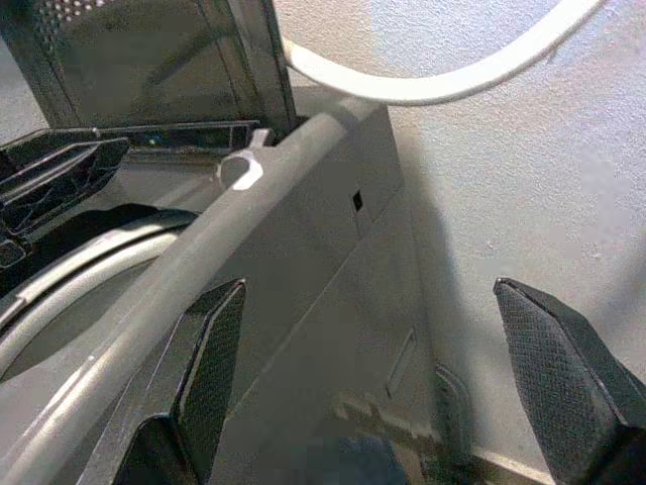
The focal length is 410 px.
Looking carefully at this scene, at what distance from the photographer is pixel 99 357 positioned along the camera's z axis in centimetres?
18.4

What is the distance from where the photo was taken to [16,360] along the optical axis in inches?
18.74

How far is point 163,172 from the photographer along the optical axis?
0.443 m

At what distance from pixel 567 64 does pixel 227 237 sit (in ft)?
1.002

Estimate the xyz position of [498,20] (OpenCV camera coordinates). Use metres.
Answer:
(0.146, -0.179, 0.342)

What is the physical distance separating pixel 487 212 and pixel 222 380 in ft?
1.377

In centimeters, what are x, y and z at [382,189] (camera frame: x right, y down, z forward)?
(5.4, -4.1, 37.5)

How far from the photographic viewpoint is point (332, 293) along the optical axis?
323 millimetres

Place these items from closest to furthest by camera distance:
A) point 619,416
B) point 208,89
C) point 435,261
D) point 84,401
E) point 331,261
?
point 619,416
point 84,401
point 331,261
point 208,89
point 435,261

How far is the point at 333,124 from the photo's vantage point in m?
0.321

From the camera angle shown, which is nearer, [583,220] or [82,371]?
[82,371]

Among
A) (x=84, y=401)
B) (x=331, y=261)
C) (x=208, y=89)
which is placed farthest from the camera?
(x=208, y=89)

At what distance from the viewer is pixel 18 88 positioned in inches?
24.58

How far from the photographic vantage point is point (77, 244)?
0.559 m

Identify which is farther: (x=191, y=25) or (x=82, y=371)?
(x=191, y=25)

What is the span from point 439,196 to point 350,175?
0.180 metres

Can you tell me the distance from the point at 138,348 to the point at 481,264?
41.2 centimetres

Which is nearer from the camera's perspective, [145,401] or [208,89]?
[145,401]

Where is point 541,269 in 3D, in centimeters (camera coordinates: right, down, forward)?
(24.3, 3.9, 45.6)

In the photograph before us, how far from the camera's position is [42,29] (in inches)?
17.88

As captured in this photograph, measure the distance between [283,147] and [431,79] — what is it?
11.0 cm

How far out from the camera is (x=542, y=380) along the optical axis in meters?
0.087
